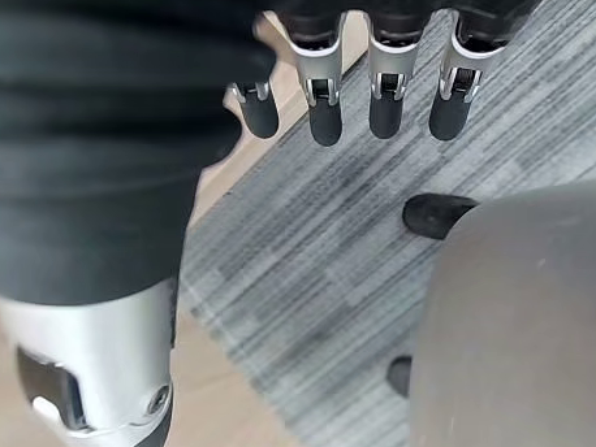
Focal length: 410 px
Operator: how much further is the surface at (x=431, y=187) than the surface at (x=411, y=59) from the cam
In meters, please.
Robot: approximately 0.438 metres
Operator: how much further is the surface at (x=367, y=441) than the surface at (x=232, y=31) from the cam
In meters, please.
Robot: approximately 0.554 metres
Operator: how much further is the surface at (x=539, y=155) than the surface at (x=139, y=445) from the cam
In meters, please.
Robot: approximately 0.448 metres
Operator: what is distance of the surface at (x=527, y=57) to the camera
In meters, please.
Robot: approximately 0.543 metres
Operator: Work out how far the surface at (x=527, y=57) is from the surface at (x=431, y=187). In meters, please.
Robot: approximately 0.208 metres
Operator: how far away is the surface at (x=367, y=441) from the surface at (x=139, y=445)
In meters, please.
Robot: approximately 0.608 metres
